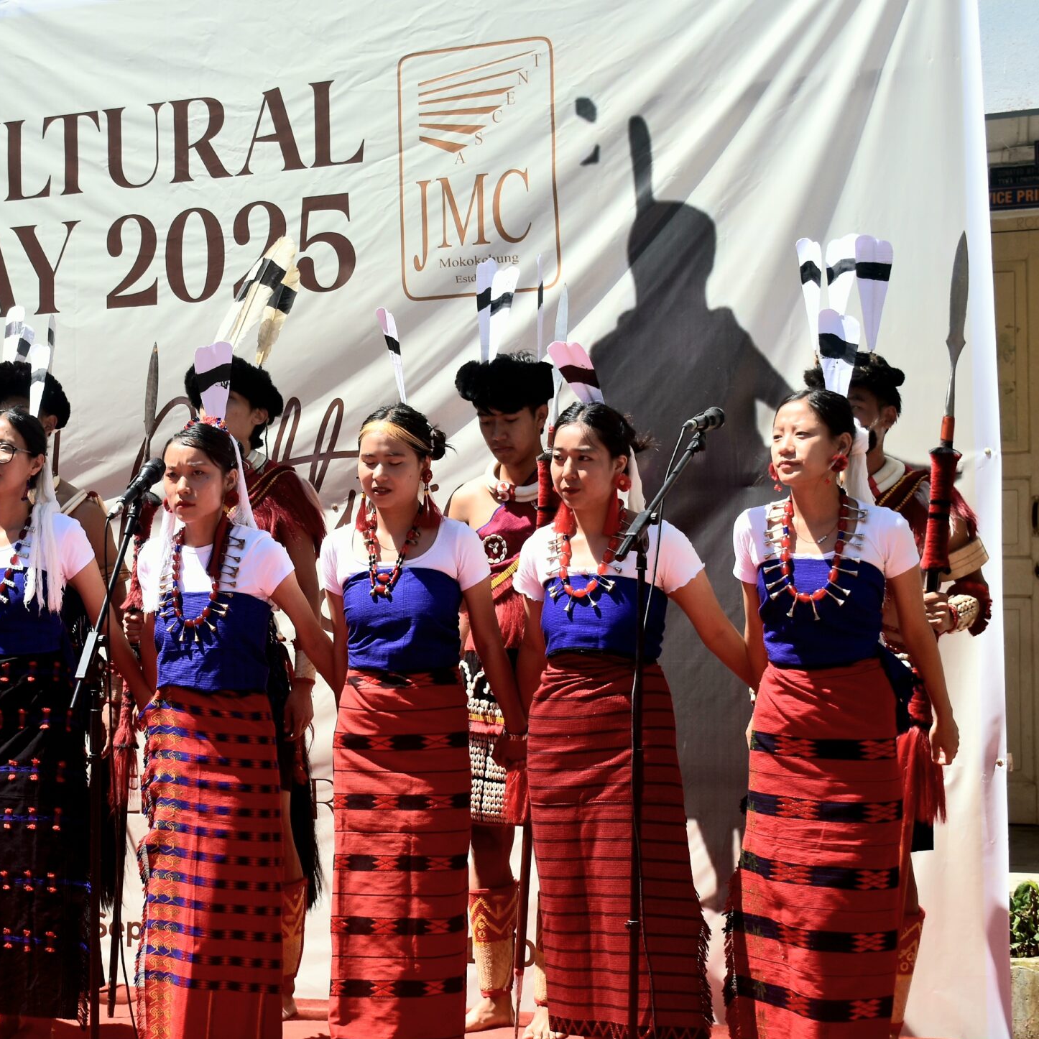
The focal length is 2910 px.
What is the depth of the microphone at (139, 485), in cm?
658.0
